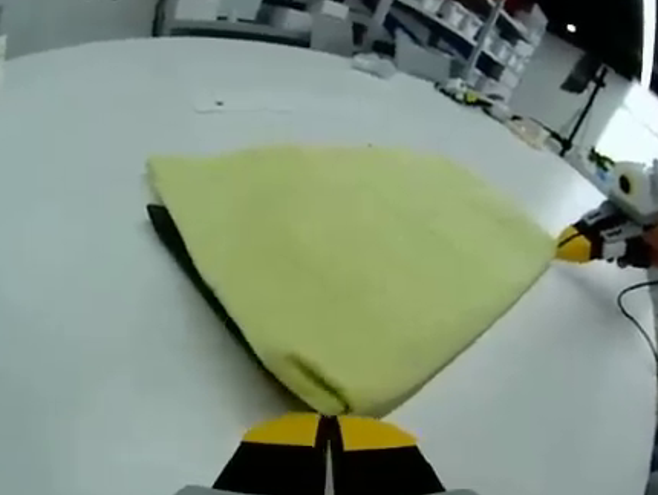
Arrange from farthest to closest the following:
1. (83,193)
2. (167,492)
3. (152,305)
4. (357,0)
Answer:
(357,0)
(83,193)
(152,305)
(167,492)

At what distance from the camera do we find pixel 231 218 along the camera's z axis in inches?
7.45

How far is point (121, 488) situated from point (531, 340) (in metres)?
0.266

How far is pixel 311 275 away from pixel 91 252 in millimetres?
127

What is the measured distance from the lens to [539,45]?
12.160ft

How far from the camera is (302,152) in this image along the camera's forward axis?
0.279 metres

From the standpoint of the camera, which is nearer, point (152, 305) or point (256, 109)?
point (152, 305)

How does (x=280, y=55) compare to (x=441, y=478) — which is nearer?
(x=441, y=478)

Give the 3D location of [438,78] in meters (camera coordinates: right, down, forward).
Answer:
(0.581, -0.910, 1.509)

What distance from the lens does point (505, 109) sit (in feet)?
3.876

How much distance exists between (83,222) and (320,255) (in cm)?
15.0

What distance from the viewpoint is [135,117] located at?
0.270m

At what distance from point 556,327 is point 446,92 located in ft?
3.847

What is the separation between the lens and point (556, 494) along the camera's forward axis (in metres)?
0.112

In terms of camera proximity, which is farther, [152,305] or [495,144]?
[495,144]

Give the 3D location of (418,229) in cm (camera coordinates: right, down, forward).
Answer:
(6.9, -1.5, 24.6)

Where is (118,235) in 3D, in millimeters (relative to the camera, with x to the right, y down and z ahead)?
(-122, -9, 161)

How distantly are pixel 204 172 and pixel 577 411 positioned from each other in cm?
32.9

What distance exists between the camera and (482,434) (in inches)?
5.41

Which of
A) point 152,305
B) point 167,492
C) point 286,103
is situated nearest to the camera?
point 167,492

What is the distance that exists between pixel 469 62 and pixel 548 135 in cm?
202.6

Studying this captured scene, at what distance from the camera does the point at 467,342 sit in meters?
0.181

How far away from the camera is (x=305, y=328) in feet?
0.483
